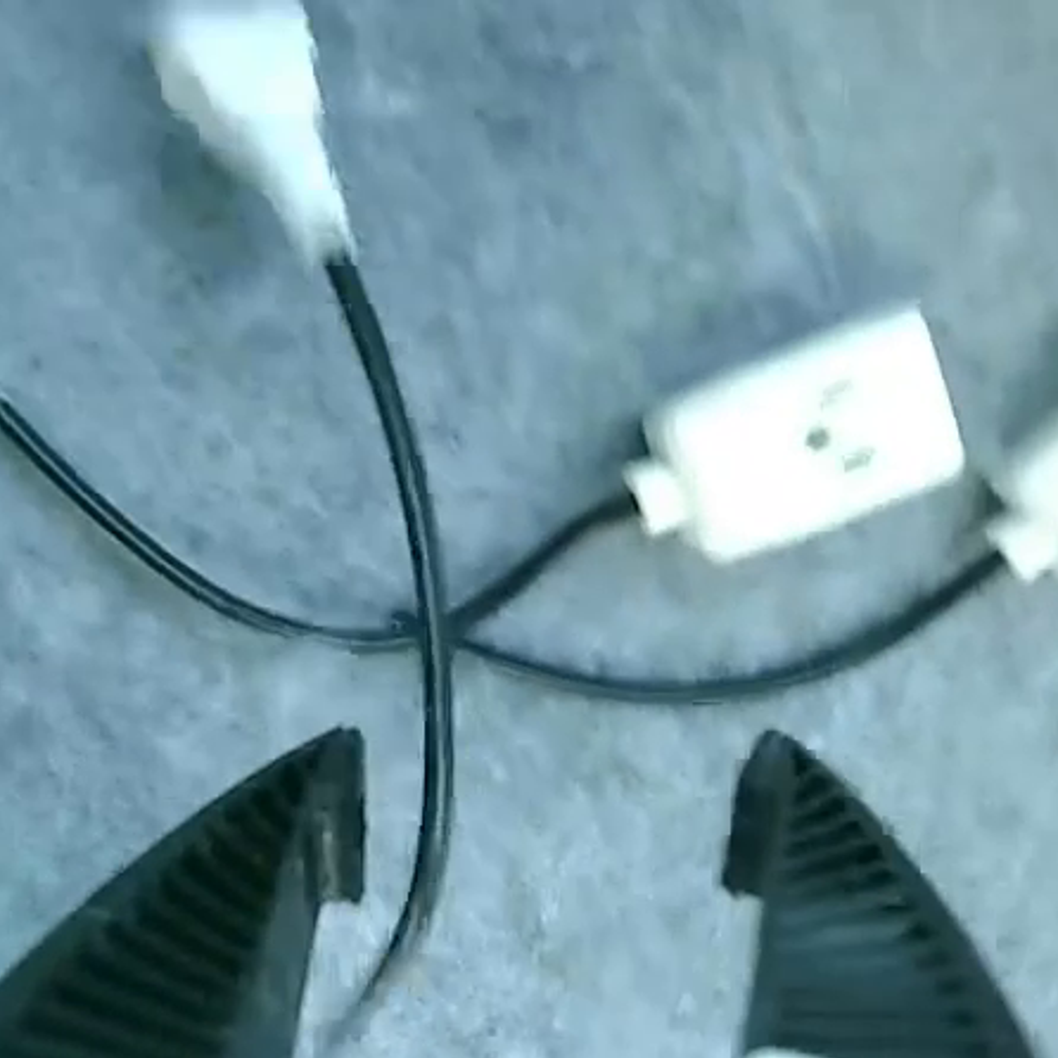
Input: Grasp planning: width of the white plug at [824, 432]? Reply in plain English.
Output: A grasp on the white plug at [824, 432] requires a jaw opening of about 1.3 inches.
